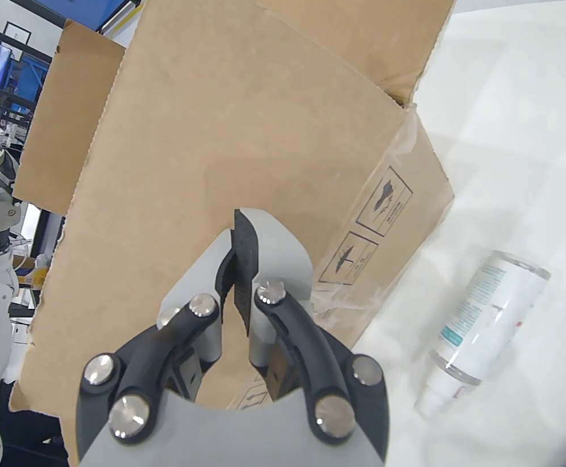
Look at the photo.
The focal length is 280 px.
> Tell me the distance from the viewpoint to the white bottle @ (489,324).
around 209 mm
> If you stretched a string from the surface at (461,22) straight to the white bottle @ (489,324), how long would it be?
around 288 mm
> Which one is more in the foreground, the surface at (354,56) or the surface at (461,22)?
the surface at (354,56)
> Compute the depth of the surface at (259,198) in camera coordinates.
around 135 mm
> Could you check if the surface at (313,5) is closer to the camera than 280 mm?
yes
